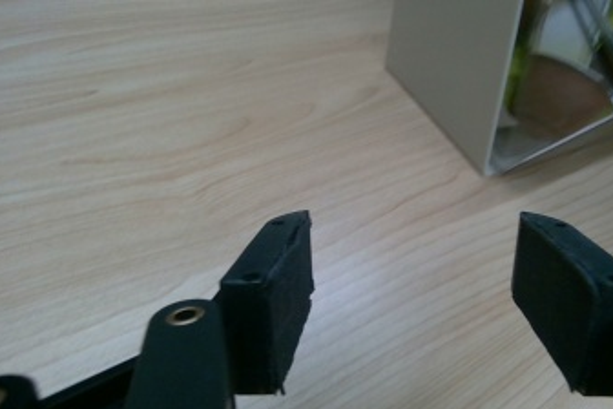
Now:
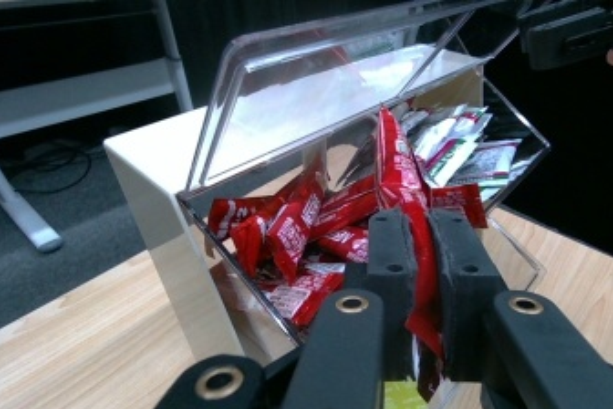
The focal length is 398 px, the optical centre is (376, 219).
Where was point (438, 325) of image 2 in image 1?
on the gripper
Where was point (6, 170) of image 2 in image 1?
out of view
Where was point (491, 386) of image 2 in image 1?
on the gripper
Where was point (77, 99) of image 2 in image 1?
out of view
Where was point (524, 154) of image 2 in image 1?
out of view
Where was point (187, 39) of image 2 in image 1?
out of view
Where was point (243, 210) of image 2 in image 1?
out of view
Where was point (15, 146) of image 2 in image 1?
out of view
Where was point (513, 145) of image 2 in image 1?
out of view
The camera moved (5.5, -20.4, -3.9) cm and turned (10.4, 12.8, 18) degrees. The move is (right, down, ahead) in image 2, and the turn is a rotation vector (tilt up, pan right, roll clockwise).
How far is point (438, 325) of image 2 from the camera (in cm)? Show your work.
Same point in image 1: it moves with the camera, so can't triangulate
Depth: about 8.6 cm
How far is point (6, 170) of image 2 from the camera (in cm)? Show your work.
Same point in image 1: out of view, so can't triangulate
Depth: about 162.5 cm
